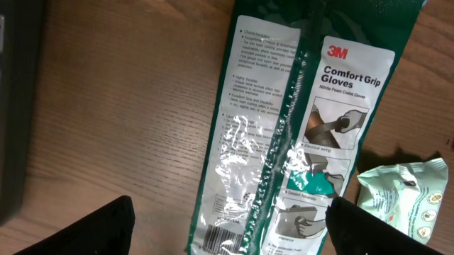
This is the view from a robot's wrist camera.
If the camera wanted to lean toward the package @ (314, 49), which way would it lean, right or left?
Right
Should someone behind the camera, looking the same way, grab the package with their right or left hand to avoid reaching across their body?
Right
